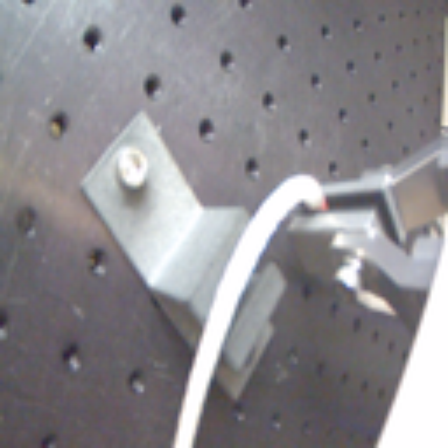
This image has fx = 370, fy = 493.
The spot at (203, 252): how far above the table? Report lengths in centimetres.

About 2.2 centimeters

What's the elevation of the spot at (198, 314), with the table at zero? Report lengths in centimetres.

About 2.7 centimeters

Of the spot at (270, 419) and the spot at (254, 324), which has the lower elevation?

The spot at (270, 419)

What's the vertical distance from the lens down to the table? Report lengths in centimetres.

About 11.4 centimeters

